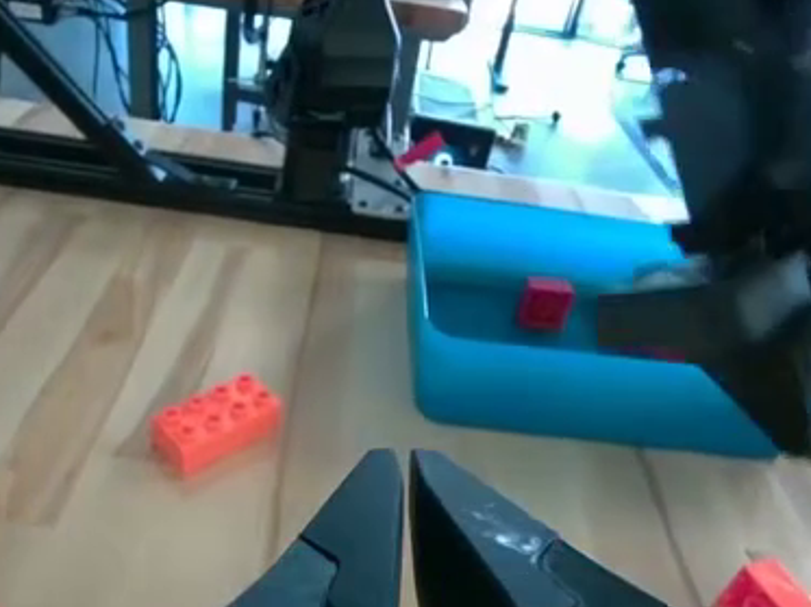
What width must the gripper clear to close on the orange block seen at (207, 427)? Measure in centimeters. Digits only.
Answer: 3.5
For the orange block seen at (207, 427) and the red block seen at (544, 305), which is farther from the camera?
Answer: red block
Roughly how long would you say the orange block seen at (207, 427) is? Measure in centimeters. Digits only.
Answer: 6.7
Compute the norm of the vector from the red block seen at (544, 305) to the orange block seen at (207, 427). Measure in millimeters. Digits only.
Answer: 263
